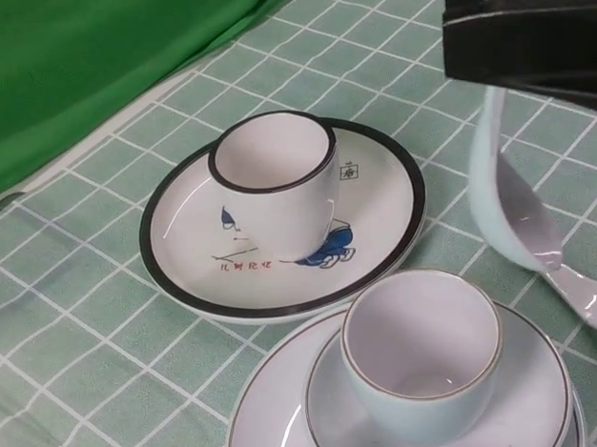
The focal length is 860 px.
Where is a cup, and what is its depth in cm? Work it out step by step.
Location: (420, 328)
Endpoints: (402, 439), (434, 269)
Size in pixels = sqrt((434 - 402)^2 + (439 - 269)^2) = 173 px
Physical size: about 8.2 cm
Depth = focal length * physical size / size in pixels = 860 * 8.2 / 173 = 40.8 cm
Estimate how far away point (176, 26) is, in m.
0.73
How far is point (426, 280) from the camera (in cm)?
40.9
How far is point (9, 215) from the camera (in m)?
0.63
